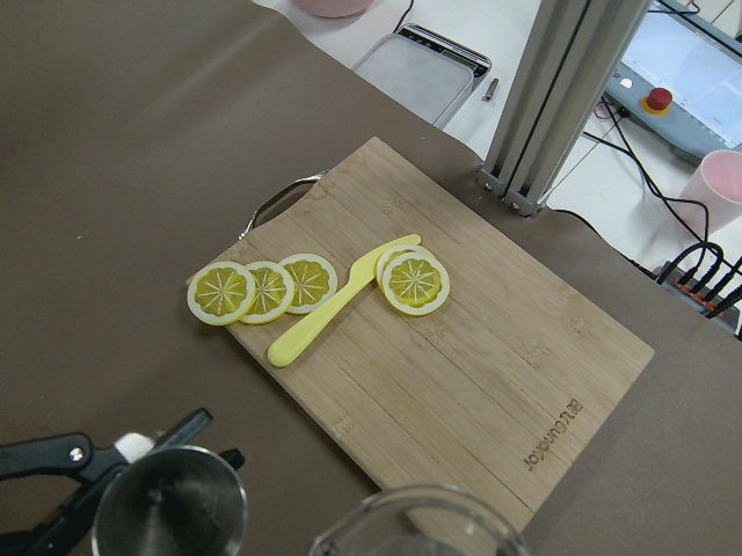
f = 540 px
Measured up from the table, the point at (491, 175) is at 26 mm.
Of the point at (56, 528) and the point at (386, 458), the point at (386, 458) is lower.
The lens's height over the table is 434 mm.
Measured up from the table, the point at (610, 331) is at 16 mm.
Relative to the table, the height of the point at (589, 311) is 16 mm.
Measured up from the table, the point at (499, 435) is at 16 mm.
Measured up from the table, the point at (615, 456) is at 0 mm.
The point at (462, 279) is 16 mm above the table.
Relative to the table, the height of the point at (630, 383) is 15 mm.
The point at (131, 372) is 0 mm above the table.
